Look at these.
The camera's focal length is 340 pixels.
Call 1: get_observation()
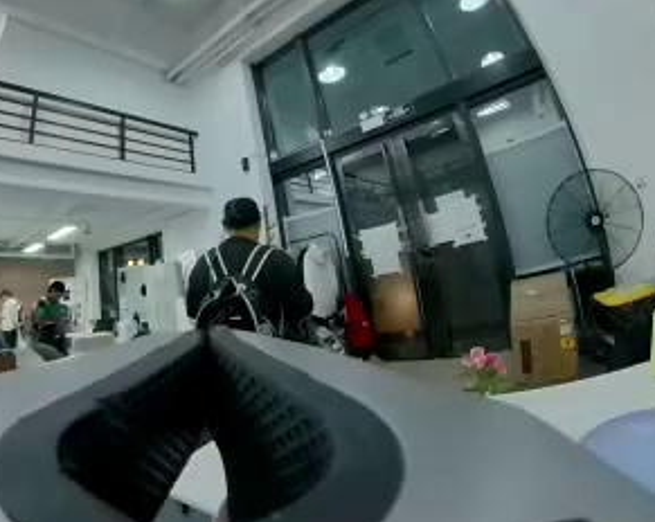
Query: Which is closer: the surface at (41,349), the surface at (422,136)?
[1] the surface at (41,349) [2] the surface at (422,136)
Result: 1
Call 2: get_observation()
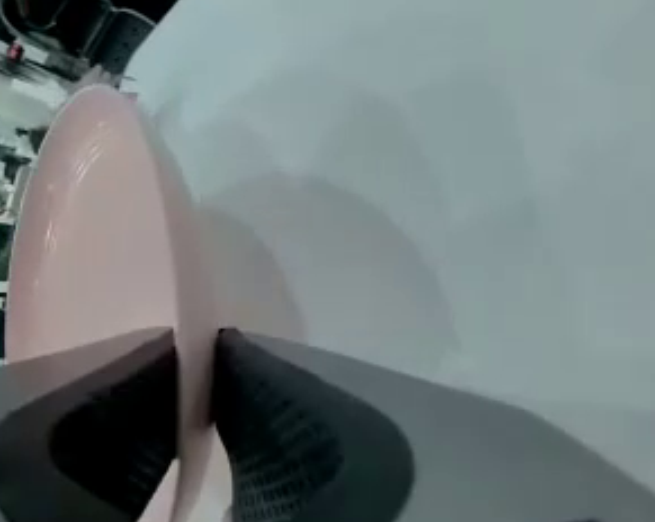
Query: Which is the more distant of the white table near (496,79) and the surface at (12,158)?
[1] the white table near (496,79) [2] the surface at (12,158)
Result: 2
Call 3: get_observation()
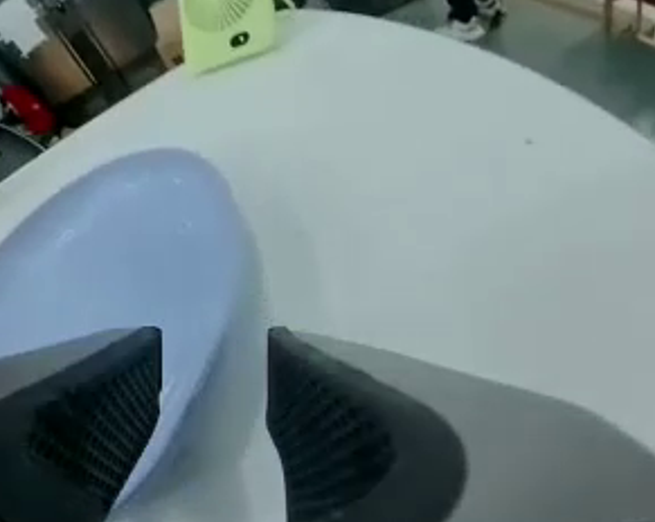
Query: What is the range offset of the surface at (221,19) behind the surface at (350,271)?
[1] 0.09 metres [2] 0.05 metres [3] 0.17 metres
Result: 3
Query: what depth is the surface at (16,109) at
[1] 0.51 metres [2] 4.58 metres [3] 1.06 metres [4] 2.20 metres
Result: 4
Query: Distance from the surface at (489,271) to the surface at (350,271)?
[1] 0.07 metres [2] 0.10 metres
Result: 1
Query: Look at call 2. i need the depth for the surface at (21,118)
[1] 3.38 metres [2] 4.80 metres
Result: 1
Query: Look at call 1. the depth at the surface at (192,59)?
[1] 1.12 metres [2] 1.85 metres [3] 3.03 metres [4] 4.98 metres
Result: 4
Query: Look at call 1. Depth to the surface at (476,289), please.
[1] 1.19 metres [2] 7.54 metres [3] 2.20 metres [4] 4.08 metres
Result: 4
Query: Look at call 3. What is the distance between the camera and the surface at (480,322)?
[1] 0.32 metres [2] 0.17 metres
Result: 2
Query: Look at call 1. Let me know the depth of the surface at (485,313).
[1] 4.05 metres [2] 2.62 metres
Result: 1
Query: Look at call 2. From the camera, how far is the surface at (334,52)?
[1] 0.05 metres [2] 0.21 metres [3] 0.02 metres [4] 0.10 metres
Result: 2
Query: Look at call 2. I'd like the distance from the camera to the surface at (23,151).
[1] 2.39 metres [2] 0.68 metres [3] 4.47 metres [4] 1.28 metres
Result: 3
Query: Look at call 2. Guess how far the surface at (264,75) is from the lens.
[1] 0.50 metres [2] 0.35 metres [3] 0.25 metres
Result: 3
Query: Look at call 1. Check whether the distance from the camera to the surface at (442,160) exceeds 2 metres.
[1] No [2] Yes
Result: 2
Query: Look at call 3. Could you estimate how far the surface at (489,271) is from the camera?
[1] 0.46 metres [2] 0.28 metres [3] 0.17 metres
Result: 3
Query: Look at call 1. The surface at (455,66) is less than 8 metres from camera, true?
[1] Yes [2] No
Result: 1
